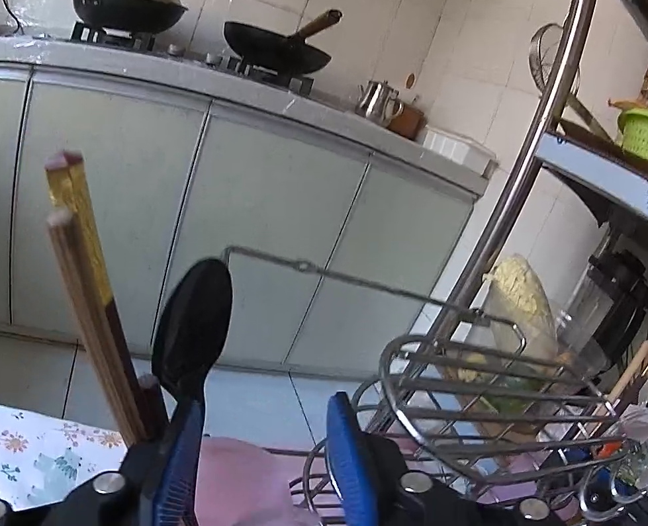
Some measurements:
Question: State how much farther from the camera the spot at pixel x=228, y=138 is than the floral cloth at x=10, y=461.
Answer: 61.3 centimetres.

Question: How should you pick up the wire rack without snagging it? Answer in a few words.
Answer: Grip a sturdy wire, lift slowly.

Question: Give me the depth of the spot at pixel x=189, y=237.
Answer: 90.0 centimetres.

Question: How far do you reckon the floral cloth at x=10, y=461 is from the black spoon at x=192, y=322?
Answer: 24.8 centimetres.

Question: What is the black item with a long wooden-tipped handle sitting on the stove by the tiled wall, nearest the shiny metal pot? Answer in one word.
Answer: Pan

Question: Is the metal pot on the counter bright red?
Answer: No, the metal pot on the counter is silver.

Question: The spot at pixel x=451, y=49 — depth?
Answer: 131.2 centimetres.

